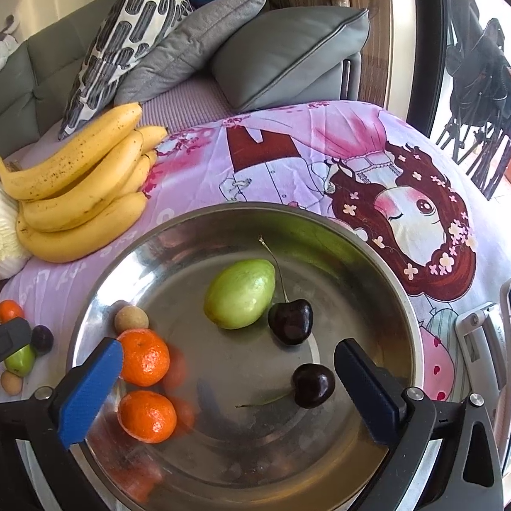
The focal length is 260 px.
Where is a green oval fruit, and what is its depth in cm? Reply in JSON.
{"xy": [239, 294], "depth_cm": 15.6}
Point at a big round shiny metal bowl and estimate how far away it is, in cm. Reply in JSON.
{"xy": [278, 455], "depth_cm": 12.6}
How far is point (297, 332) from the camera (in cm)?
14.9
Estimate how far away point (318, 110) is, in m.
0.322
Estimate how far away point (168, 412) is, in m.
0.134
